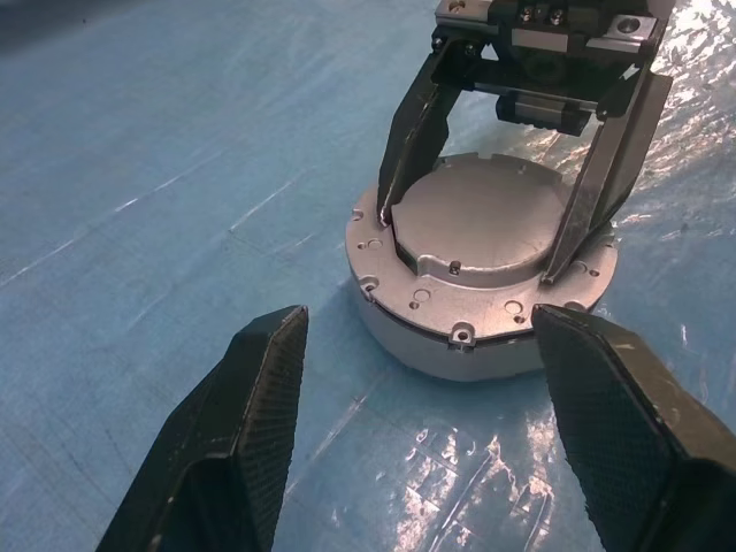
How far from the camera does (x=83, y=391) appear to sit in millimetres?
180

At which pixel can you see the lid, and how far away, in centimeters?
(481,220), 15.6 centimeters

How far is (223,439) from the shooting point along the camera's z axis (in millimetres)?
63

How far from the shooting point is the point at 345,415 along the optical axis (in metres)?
0.16

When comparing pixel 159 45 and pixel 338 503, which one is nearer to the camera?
pixel 338 503

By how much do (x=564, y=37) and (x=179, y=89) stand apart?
0.28 meters

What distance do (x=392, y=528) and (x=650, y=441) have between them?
0.10m

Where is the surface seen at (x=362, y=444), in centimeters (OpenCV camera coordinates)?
(-0.2, 5.8, 15.8)

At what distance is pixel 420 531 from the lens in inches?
5.51

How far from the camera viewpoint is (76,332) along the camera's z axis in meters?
0.20

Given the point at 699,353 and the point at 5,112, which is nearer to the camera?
the point at 699,353

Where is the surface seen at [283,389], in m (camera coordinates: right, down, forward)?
(-0.016, 0.021, 0.084)

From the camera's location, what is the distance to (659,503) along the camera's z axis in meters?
0.06

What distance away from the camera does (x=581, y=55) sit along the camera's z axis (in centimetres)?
14.8

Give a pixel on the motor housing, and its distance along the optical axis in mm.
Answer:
(460, 317), 139 mm

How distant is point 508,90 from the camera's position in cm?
17.6

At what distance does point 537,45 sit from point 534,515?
0.15 meters

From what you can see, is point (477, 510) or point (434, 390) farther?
point (434, 390)
